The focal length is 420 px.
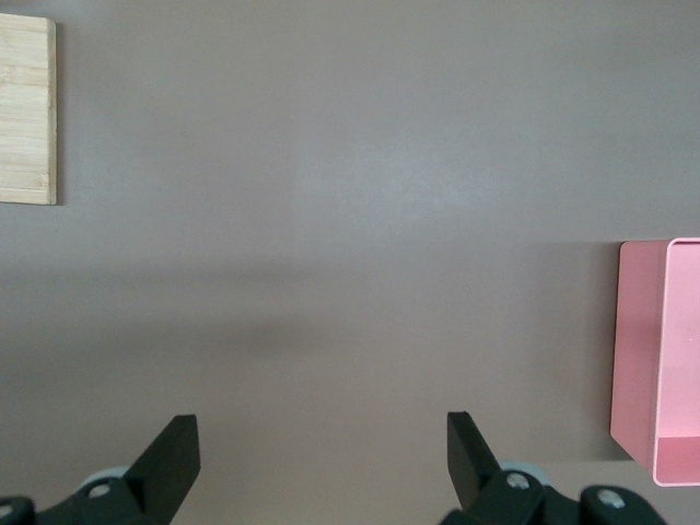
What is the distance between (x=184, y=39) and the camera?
0.56m

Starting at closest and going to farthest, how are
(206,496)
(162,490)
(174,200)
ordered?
(162,490) < (174,200) < (206,496)

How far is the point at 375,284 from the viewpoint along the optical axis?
60.4 centimetres

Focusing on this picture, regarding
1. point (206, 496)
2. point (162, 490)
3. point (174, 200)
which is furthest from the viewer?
point (206, 496)

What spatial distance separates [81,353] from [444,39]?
0.67 metres

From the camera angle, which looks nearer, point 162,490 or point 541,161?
point 162,490

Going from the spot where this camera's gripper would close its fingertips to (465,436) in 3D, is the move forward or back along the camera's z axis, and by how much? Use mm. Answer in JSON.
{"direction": "back", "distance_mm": 35}

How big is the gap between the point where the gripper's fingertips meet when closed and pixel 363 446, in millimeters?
510

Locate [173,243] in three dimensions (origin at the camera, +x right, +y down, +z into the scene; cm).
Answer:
(-25.0, -2.9, 58.7)

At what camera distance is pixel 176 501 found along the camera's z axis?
13.0 centimetres

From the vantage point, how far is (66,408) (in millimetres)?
603

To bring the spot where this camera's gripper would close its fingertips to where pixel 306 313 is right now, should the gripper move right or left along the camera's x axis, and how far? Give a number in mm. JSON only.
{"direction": "left", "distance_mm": 55}

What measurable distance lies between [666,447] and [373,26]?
735mm

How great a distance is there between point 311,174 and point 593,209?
407mm

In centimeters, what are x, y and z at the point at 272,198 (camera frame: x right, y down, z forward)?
(-11.0, -9.1, 58.7)

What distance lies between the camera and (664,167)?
1.977 feet

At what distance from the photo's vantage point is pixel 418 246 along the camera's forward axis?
23.67 inches

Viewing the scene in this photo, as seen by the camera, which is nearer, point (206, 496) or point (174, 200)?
point (174, 200)

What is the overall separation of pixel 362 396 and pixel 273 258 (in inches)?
9.38

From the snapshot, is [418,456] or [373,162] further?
[418,456]

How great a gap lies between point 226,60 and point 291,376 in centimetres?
44.7

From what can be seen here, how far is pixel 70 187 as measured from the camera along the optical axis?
573 mm

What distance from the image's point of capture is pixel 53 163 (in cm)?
55.8

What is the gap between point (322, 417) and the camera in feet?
2.03

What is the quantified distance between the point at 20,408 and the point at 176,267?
1.002 ft

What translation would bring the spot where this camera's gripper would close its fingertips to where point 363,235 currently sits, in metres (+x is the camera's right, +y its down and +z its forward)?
(0.026, -0.100, 0.433)

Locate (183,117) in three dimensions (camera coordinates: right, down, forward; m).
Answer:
(-0.230, -0.199, 0.571)
